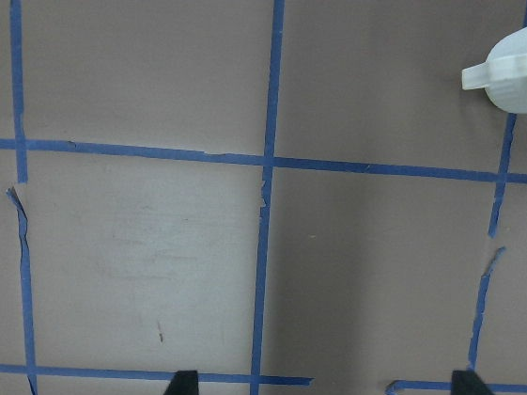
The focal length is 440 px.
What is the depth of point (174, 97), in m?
0.42
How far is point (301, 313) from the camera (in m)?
0.47
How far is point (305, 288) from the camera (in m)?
0.46
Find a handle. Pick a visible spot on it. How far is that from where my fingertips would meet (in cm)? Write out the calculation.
Where the fingertips would meet: pixel (321, 383), depth ≈ 16.0 cm
Handle: pixel (516, 66), depth ≈ 34.6 cm
Forward = object depth − fingertip depth = 34.6 − 16.0 = 18.6 cm
Right of the fingertips ≈ 16.9 cm
Down from the fingertips ≈ -18.6 cm
Distance = √(forward² + right² + down²) = √(18.6² + 16.9² + (-18.6)²) = 31.3 cm
